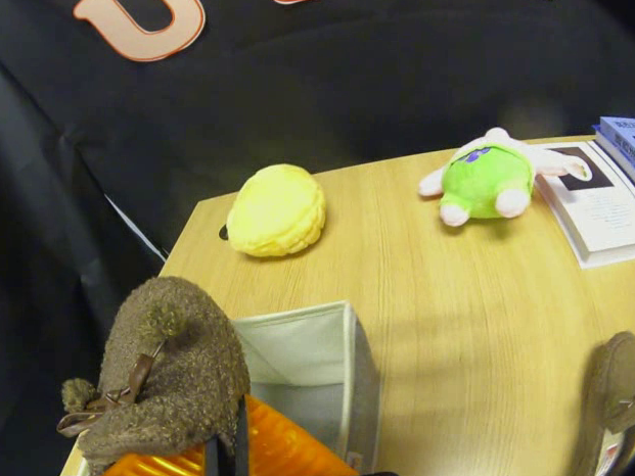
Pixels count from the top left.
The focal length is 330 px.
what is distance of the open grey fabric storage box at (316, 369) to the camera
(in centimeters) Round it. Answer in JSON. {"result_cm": 28}
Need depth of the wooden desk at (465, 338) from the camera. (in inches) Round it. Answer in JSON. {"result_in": 13}
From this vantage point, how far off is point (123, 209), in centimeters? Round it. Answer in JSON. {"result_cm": 90}
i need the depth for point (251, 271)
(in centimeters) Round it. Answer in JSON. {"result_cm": 52}
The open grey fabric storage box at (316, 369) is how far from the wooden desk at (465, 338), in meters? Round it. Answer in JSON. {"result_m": 0.17}
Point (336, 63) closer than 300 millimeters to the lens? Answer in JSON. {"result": false}
